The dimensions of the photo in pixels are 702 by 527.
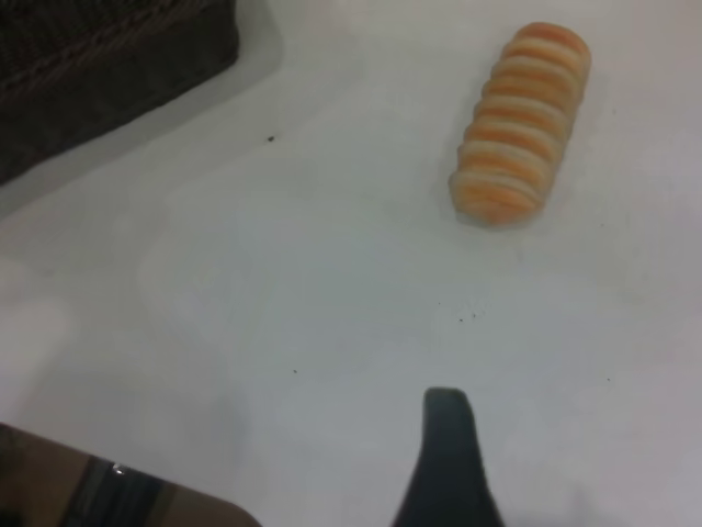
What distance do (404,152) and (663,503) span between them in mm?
271

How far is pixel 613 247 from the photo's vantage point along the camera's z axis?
43.0cm

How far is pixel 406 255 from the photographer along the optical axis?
0.45 m

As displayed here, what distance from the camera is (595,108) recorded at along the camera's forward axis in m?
0.46

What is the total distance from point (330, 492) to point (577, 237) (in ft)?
0.73

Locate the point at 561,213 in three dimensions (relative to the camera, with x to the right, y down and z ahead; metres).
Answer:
(0.142, -0.037, 0.442)

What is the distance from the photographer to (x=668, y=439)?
1.272 feet

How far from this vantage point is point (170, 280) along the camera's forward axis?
18.13 inches

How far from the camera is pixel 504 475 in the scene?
0.39m

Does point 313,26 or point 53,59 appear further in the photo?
point 313,26

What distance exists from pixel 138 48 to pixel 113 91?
0.04 m

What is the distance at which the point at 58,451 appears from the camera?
0.43 meters

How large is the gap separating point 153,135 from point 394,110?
0.593 ft

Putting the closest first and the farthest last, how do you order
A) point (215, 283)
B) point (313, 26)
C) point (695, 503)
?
point (695, 503) → point (215, 283) → point (313, 26)

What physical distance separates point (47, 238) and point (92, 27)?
15.3 centimetres

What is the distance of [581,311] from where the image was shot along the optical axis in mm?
419

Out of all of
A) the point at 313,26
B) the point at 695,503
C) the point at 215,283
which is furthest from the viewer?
the point at 313,26

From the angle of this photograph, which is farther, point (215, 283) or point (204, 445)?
point (215, 283)

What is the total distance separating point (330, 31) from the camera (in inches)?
20.22

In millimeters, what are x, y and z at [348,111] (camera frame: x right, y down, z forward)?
(2, -115, 488)

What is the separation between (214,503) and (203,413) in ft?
0.18

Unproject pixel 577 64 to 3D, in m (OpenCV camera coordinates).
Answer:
(0.151, -0.134, 0.439)

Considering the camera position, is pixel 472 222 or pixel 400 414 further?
pixel 472 222
